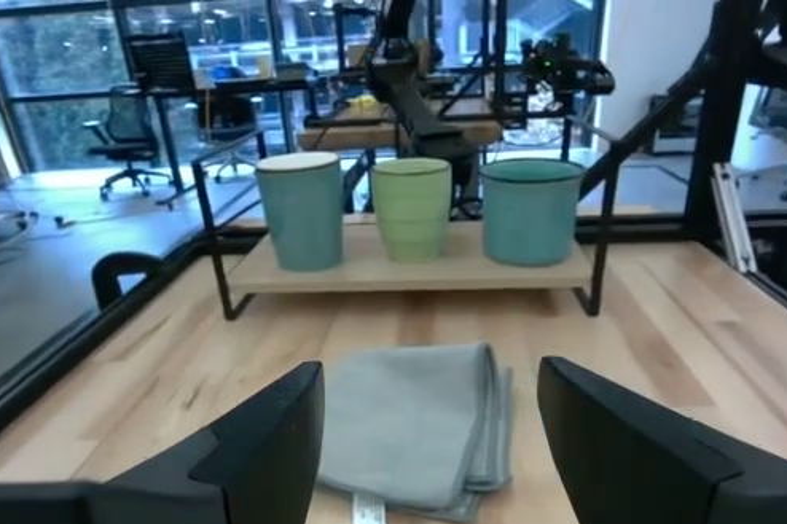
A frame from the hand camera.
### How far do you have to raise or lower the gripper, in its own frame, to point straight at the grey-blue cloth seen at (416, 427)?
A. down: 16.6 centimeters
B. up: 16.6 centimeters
A

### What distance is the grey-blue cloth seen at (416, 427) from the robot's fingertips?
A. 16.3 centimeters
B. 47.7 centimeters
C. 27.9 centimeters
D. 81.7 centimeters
C

